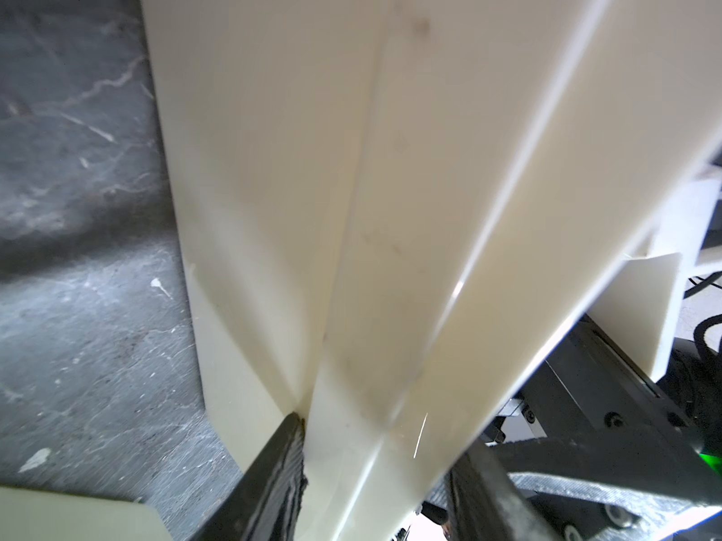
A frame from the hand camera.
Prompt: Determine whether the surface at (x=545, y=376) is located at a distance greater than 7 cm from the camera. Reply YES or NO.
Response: YES

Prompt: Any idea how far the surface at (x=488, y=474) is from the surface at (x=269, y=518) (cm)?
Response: Straight line: 5.2 cm.

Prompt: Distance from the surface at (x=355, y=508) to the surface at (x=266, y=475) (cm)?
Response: Roughly 4.0 cm in a straight line.

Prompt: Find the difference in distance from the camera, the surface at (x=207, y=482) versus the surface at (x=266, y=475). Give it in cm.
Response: Roughly 12.5 cm.

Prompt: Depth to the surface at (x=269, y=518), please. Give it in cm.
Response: 7.5 cm, roughly.

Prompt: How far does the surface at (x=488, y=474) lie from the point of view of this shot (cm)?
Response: Close to 6.4 cm.

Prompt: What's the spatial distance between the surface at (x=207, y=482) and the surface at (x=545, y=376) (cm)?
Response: Just about 20.8 cm.

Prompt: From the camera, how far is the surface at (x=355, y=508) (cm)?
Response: The depth is 9.7 cm.

